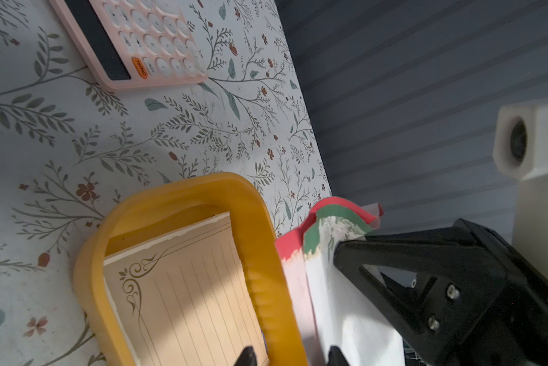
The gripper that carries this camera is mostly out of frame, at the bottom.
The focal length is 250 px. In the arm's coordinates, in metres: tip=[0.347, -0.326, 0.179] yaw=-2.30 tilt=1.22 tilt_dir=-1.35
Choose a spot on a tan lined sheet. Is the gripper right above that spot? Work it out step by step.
Tan lined sheet: pixel (176, 284)
Where the gripper would land: (99, 346)
Offset right in the image ≈ 0.041 m
Offset up in the image ≈ 0.044 m
Image right, in the arm's axes = (cos(yaw), sin(yaw)) = (cos(-2.30), sin(-2.30)) = (-0.666, -0.746)
Image up, in the arm's axes = (-sin(yaw), cos(yaw)) = (0.746, -0.666)
Move = offset right × image right + offset up × image up = 0.041 × (-0.666, -0.746) + 0.044 × (0.746, -0.666) = (0.006, -0.060) m
Goal = tip + move = (0.347, -0.326) + (0.006, -0.060) = (0.353, -0.386) m
Distance to move = √(0.006² + (-0.060)²) = 0.060 m
Lined up (within 0.02 m)? 0.060 ≥ 0.02, so no
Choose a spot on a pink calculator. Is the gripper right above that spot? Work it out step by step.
Pink calculator: pixel (131, 35)
Where the gripper would land: (99, 346)
Offset right in the image ≈ -0.046 m, after correcting for the viewing angle (in raw pixels, the point is right of the landing spot)
Offset up in the image ≈ 0.231 m
Image right, in the arm's axes = (cos(yaw), sin(yaw)) = (cos(-2.30), sin(-2.30)) = (-0.666, -0.746)
Image up, in the arm's axes = (-sin(yaw), cos(yaw)) = (0.746, -0.666)
Move = offset right × image right + offset up × image up = -0.046 × (-0.666, -0.746) + 0.231 × (0.746, -0.666) = (0.203, -0.120) m
Goal = tip + move = (0.347, -0.326) + (0.203, -0.120) = (0.550, -0.446) m
Distance to move = √(0.203² + (-0.120)²) = 0.236 m
Lined up (within 0.02 m)? 0.236 ≥ 0.02, so no
